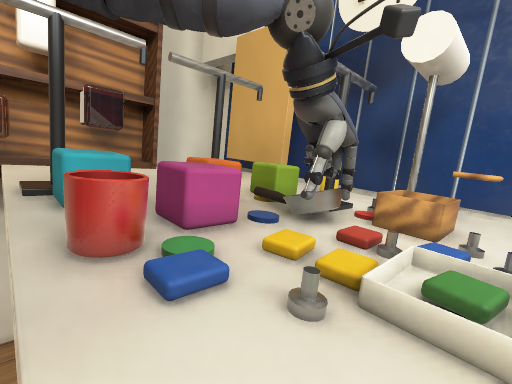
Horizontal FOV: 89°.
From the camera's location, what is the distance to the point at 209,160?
51.2cm

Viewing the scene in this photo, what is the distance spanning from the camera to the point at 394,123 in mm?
960

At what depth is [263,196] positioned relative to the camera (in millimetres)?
559

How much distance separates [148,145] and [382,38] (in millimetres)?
1073

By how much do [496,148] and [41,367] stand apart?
1.053 metres

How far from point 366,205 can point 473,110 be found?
19.50 inches

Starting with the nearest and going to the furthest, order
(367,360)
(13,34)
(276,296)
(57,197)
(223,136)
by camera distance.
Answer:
(367,360)
(276,296)
(57,197)
(13,34)
(223,136)

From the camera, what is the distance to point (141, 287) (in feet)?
0.629

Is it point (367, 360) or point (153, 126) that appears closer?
point (367, 360)

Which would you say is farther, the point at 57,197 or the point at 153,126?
the point at 153,126

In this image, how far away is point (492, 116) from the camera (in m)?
0.770

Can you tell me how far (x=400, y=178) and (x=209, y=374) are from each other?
1.003 m

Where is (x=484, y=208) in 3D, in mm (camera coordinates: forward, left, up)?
(789, -692, -50)

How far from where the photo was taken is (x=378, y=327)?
0.574 ft

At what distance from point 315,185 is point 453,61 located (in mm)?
555

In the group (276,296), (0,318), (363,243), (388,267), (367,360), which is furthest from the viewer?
(0,318)

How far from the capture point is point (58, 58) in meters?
0.425

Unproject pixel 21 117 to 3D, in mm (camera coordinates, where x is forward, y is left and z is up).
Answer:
(961, 865, 275)

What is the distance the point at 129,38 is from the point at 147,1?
0.267 meters

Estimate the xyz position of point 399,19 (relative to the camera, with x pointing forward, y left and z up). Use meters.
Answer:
(0.227, -0.125, 0.151)

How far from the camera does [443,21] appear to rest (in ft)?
1.789

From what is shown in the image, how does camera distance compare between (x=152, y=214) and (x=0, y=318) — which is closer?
(x=152, y=214)

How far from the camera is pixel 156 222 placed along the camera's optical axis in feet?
1.138
